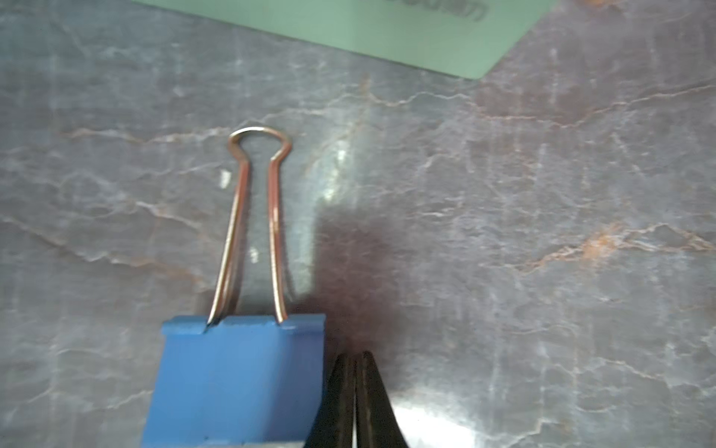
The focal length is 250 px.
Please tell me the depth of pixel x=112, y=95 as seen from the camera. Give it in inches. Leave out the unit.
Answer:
3.7
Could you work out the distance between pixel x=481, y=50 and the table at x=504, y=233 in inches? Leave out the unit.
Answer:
2.5
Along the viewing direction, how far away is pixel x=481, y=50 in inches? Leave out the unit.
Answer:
3.4
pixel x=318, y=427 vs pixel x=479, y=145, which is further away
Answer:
pixel x=479, y=145
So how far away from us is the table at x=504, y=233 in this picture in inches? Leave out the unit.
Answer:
4.1
